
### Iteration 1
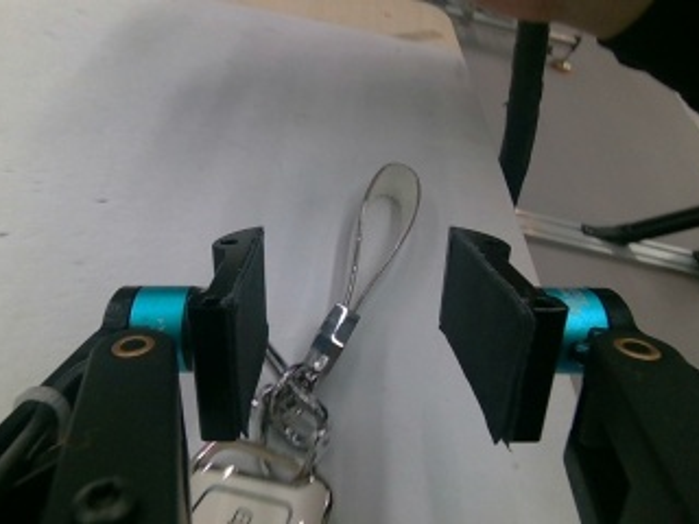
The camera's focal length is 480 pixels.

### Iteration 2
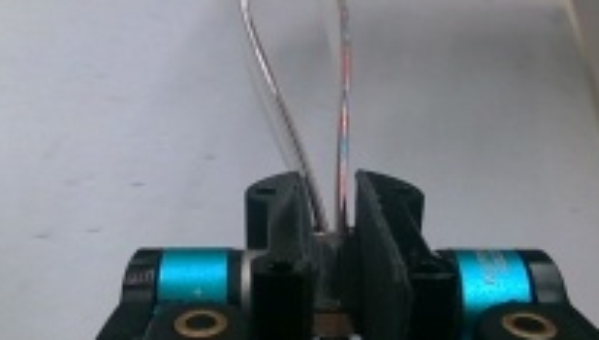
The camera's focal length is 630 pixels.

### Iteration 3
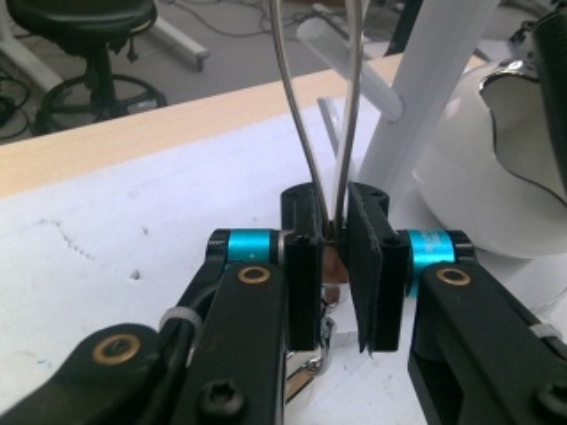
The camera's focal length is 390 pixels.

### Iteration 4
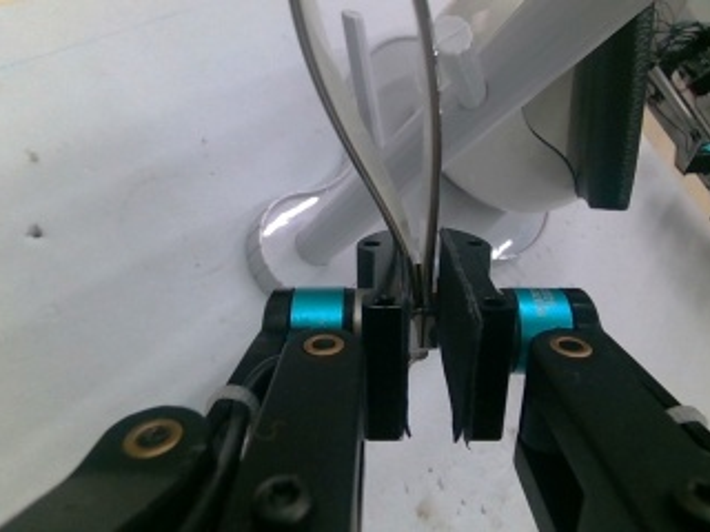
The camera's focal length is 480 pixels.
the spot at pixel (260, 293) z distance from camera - 22.6 cm
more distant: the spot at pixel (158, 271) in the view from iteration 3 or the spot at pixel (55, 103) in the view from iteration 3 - the spot at pixel (55, 103) in the view from iteration 3
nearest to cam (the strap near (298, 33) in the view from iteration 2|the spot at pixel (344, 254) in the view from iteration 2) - the spot at pixel (344, 254) in the view from iteration 2
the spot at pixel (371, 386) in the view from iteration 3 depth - 20.1 cm
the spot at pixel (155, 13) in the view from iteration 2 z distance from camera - 34.8 cm
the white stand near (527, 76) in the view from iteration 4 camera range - 12.1 cm
